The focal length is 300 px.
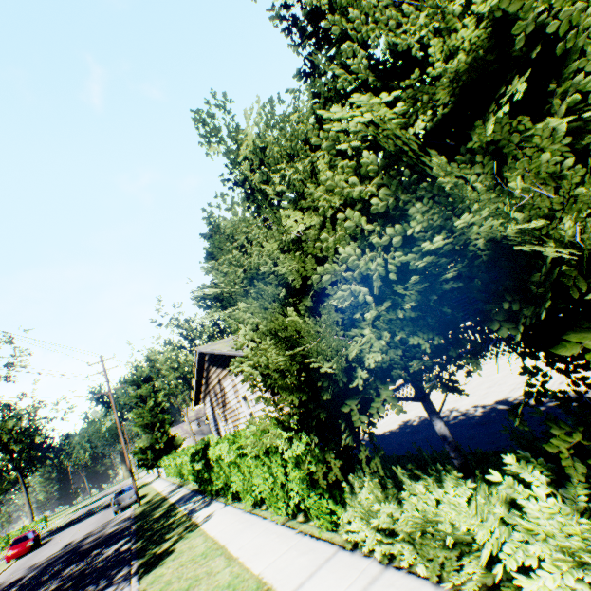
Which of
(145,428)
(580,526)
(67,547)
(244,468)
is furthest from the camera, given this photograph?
(145,428)

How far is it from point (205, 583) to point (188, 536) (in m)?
4.38

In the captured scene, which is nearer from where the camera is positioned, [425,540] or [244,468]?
[425,540]

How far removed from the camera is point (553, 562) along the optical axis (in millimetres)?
2522

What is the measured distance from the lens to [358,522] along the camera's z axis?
16.8 feet

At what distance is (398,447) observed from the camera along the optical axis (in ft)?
29.5

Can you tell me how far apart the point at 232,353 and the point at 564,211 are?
11005 millimetres

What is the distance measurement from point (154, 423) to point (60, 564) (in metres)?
29.6

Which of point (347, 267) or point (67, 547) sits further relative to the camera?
point (67, 547)

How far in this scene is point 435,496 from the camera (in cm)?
386

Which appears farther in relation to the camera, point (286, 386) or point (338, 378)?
point (286, 386)

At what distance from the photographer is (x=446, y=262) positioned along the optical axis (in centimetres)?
219

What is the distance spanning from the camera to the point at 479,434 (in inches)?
284

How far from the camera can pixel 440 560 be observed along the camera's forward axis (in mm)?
3620

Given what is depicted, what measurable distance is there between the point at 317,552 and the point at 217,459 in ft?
26.2

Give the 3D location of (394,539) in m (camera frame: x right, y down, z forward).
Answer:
(1.42, 3.49, 4.36)

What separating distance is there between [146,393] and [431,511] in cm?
4865

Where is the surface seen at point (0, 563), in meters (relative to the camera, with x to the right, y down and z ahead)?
(-28.34, 25.69, 29.71)

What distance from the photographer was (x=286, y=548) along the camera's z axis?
6083mm

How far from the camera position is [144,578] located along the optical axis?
8123mm

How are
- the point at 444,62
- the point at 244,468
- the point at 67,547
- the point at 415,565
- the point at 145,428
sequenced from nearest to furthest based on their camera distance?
the point at 444,62
the point at 415,565
the point at 244,468
the point at 67,547
the point at 145,428

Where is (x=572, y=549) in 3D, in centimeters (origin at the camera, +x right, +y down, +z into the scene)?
(219, 201, 239)

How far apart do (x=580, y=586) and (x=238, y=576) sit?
18.7 ft
